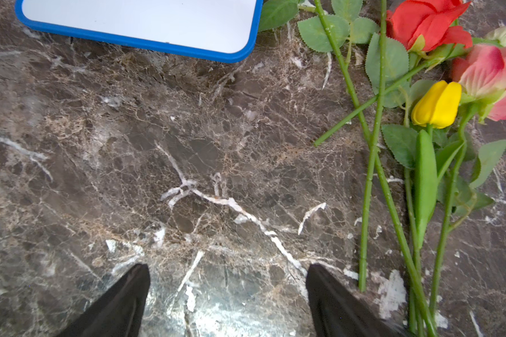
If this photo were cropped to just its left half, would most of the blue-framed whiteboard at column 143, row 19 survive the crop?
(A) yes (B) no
A
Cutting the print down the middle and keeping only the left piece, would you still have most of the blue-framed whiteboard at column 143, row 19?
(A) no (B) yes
B
